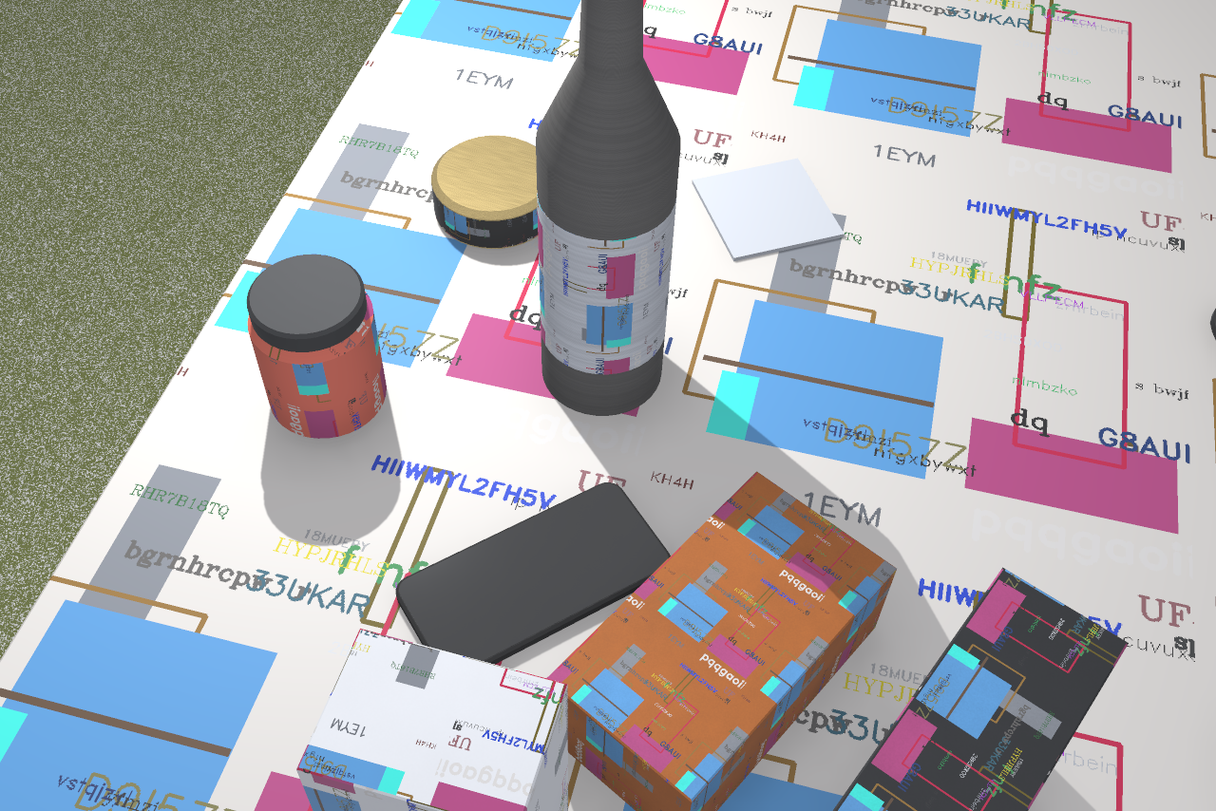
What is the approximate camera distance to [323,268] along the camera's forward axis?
0.748 meters

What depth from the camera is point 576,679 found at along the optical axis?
0.626m

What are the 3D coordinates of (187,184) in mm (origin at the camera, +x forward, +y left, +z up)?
(2046, 658, 345)

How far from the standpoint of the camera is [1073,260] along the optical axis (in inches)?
35.42

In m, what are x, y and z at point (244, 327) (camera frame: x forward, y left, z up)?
(0.845, 0.235, 0.051)

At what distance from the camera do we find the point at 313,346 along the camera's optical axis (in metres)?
0.723

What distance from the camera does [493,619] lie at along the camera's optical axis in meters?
0.707

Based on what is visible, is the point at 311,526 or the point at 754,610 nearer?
the point at 754,610

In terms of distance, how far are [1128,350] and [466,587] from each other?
17.94 inches

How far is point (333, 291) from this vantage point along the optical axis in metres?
0.738

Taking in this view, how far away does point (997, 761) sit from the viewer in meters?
0.507

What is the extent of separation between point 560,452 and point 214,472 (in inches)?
8.08

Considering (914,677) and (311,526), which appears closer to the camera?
(914,677)

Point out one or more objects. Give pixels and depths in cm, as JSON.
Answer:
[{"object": "phone", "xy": [533, 576], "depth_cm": 72.4}, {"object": "can", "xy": [487, 192], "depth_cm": 87.8}]

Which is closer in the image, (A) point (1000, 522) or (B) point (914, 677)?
(B) point (914, 677)

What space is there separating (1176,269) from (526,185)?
1.470 feet

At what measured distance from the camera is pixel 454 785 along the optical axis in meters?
0.491

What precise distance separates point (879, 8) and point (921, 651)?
593mm
